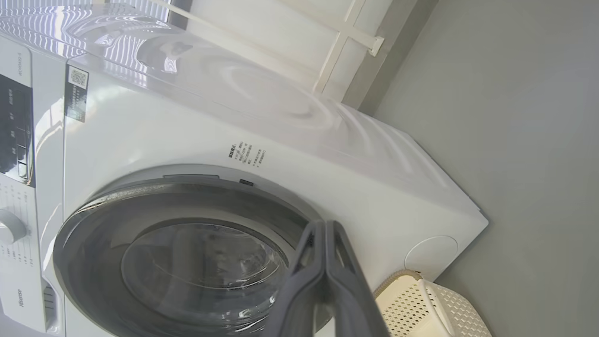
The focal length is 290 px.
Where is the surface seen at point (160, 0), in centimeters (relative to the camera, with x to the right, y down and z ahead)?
(-42.3, -51.0, 91.7)

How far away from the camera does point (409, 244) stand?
50.1cm

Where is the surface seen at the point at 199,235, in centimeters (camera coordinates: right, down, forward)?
(-16.8, 11.4, 49.9)

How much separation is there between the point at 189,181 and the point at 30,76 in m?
0.215

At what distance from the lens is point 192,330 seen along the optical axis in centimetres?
59.0

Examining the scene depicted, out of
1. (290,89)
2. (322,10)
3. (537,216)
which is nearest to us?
(537,216)

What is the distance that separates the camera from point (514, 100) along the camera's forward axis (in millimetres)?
576

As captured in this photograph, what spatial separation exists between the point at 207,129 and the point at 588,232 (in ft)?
1.772

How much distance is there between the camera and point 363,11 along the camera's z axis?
3.338 ft

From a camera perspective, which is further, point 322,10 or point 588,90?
point 322,10

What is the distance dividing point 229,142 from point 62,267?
1.043 ft

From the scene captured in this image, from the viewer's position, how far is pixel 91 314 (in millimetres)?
500

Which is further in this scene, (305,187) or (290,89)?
(290,89)

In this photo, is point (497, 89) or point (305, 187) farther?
point (497, 89)

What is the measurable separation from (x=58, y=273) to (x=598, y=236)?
77.6cm

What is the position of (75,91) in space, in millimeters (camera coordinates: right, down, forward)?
(-263, -90, 353)

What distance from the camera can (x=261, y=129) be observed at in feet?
1.288

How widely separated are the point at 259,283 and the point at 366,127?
0.386 metres

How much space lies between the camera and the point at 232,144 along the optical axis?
39.2 centimetres

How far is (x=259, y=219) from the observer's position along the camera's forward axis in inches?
15.94

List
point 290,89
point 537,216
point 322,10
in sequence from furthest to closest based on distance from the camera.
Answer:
point 322,10 > point 290,89 > point 537,216

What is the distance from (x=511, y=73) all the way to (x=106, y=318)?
932 mm

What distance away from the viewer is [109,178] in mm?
410
